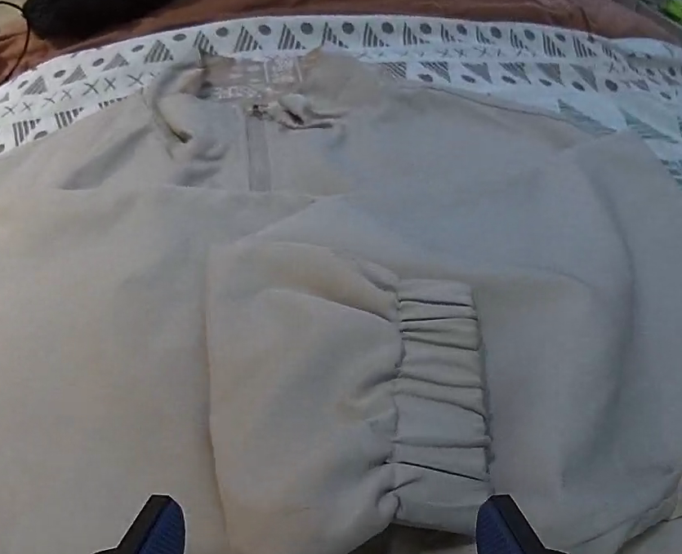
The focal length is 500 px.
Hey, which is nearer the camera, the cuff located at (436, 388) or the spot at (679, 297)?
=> cuff located at (436, 388)
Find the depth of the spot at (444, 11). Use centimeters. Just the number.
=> 57.5
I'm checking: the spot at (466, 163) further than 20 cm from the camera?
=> yep
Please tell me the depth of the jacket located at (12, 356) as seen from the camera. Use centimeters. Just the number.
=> 20.9
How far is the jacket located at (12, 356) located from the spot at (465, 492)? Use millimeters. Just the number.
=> 216
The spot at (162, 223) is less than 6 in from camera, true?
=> nope
